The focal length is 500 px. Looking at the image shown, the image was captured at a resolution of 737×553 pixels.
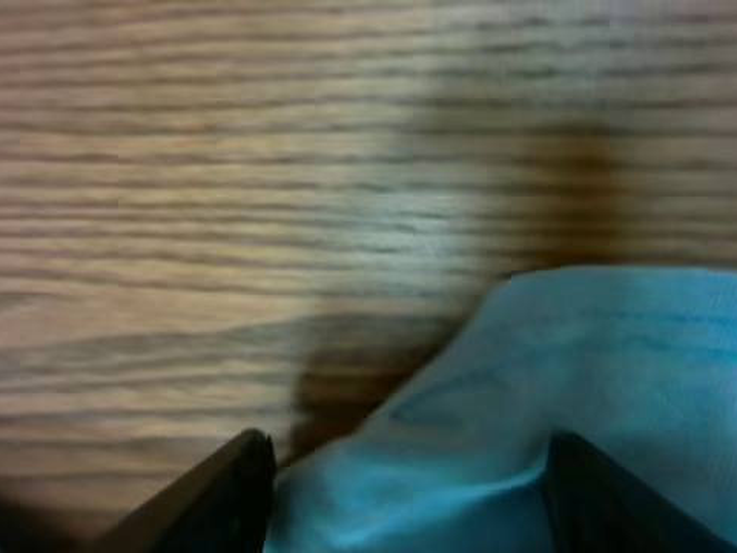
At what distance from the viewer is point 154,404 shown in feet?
0.39

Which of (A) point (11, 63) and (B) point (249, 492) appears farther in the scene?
(A) point (11, 63)

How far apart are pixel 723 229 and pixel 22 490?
0.567 ft

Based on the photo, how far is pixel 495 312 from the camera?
9.2 cm

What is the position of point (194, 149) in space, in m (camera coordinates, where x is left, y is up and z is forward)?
(0.035, 0.026, 0.103)

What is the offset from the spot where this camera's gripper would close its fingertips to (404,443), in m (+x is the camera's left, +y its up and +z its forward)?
(0.001, 0.003, -0.002)

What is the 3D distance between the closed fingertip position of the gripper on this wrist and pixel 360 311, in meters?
0.03

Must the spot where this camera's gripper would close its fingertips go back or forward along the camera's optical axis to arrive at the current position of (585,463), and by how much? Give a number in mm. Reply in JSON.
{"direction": "back", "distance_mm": 20}

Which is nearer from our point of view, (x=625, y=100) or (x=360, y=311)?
(x=625, y=100)

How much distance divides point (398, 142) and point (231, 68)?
0.04 meters

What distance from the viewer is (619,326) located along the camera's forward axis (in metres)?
0.08

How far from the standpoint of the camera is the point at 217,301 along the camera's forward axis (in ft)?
0.36

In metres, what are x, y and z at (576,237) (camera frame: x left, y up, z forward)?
(-0.038, 0.007, 0.088)

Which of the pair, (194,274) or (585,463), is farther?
(194,274)

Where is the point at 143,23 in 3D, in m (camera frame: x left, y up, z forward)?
(0.044, 0.050, 0.100)

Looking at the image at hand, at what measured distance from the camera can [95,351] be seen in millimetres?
120

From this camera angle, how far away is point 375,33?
0.293 feet

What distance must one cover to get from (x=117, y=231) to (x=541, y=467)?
0.10m

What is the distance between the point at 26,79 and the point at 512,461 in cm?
12.5

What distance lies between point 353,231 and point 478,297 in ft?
0.09

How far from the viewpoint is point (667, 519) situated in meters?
0.06

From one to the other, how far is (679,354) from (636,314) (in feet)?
0.03

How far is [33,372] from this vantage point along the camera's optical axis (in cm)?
12.6

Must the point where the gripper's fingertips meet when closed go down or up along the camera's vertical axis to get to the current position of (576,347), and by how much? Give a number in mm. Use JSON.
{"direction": "up", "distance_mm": 22}

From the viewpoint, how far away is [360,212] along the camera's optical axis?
9.7 centimetres
